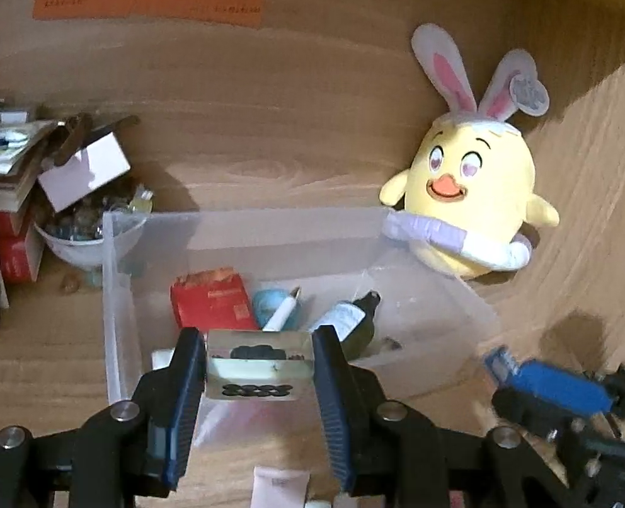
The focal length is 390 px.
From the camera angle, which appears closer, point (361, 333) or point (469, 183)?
point (361, 333)

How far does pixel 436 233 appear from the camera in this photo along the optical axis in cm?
36.0

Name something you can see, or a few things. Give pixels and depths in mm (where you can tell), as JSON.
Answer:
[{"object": "small pale block", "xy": [260, 375], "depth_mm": 107}, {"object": "white bowl", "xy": [84, 249], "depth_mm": 260}, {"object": "bin", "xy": [121, 312]}, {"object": "yellow chick plush", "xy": [471, 205], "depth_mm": 359}]

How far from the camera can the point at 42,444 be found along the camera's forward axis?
60 mm

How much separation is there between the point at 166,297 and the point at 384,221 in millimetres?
213

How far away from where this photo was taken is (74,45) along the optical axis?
0.251 m

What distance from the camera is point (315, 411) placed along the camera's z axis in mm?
225

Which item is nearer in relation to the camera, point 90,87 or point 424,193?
point 90,87

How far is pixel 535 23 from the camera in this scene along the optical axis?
1.162 feet

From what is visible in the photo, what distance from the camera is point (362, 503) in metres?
0.204

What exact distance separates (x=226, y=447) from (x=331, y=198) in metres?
0.318

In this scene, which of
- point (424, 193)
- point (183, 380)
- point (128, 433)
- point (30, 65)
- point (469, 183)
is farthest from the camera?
point (424, 193)

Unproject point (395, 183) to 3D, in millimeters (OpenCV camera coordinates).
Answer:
(103, -85, 462)

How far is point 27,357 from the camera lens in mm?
217

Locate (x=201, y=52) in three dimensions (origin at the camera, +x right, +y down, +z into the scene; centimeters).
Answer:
(-9.5, -18.2, 30.4)

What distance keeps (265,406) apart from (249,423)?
0.019 meters

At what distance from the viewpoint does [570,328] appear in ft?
1.202

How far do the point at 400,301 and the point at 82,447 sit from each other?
1.077 ft
